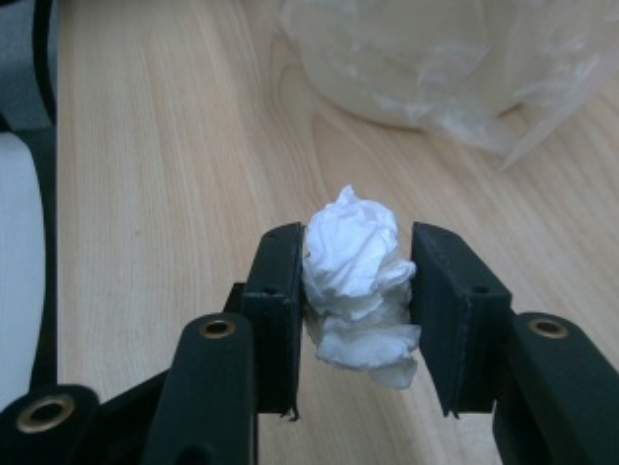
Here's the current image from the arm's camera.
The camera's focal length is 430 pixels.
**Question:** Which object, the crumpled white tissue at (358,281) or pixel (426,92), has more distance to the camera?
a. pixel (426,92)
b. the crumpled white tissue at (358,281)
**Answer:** a

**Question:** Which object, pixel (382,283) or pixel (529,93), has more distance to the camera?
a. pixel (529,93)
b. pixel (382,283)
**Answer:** a

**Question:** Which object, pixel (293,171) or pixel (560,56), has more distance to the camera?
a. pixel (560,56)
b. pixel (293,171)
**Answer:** b

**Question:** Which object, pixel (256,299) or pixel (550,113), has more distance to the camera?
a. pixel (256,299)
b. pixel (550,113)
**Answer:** b

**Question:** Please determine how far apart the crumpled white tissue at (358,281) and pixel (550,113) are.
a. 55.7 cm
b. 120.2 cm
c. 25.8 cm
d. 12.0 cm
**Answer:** d

